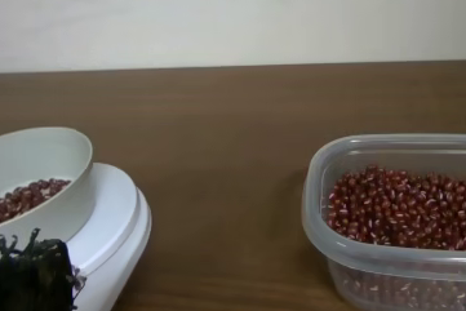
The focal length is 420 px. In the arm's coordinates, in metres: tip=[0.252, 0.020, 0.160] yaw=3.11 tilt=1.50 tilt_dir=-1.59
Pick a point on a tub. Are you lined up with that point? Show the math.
Tub: pixel (444, 143)
Where the gripper would land, going straight down: below the image
Gap right in the image ≈ 0.109 m
Gap up in the image ≈ 0.189 m
Image right, in the arm's axes = (cos(yaw), sin(yaw)) = (cos(3.11), sin(3.11)) = (-1.000, 0.032)
Image up, in the arm's axes = (-sin(yaw), cos(yaw)) = (-0.032, -1.000)
Move = gap right × image right + gap up × image up = 0.109 × (-1.000, 0.032) + 0.189 × (-0.032, -1.000) = (-0.115, -0.186) m
Goal = tip + move = (0.252, 0.020) + (-0.115, -0.186) = (0.137, -0.166) m
Length of the move = √((-0.115)² + (-0.186)²) = 0.219 m
Lined up (within 0.02 m)? 0.219 ≥ 0.02, so no
